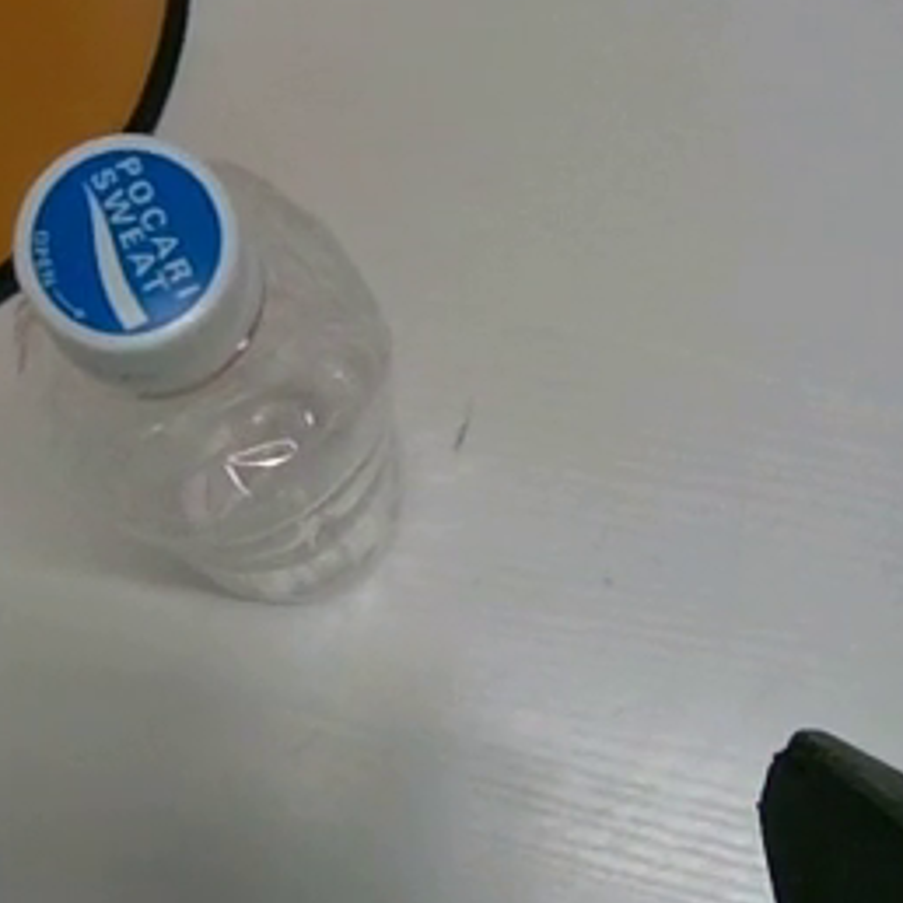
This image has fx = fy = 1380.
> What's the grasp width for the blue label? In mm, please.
24
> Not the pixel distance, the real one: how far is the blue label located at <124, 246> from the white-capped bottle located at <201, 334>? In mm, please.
14
